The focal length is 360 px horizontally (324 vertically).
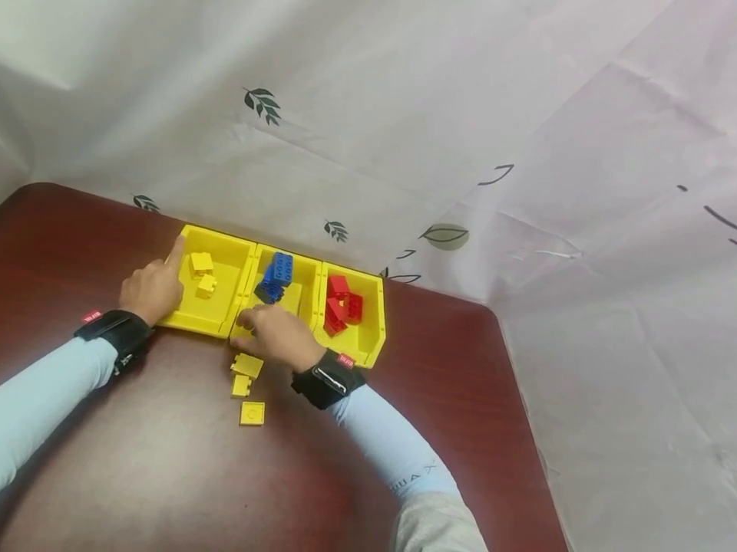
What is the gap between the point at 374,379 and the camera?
64.8cm

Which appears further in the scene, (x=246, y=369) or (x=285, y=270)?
(x=285, y=270)

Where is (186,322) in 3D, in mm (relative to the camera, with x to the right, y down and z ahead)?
(-260, 73, 482)

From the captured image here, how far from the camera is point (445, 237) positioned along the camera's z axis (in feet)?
2.294

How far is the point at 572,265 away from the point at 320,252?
1.557 feet

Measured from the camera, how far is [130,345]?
38.2cm

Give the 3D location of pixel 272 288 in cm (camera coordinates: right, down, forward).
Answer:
(-16.2, 2.3, 58.5)

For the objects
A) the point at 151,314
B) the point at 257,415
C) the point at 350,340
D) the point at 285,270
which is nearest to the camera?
the point at 151,314

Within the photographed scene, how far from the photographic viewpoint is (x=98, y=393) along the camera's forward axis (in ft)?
1.344

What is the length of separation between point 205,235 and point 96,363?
0.931 ft

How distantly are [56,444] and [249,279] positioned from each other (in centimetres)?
31.7

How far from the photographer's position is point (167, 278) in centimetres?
45.3

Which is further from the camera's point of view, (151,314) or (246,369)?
(246,369)

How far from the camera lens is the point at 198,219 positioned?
64.0 centimetres

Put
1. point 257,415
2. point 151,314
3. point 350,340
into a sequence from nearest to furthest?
1. point 151,314
2. point 257,415
3. point 350,340

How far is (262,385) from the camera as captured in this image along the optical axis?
0.517m

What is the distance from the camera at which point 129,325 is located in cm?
38.2

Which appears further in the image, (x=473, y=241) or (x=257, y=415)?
(x=473, y=241)

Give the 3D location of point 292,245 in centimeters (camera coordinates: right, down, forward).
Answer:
(-15.3, -6.9, 70.1)

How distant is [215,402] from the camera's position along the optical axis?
473 millimetres

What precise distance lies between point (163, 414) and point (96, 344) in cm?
14.9

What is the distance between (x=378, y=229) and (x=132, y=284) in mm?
421

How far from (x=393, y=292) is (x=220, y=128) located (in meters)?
0.506
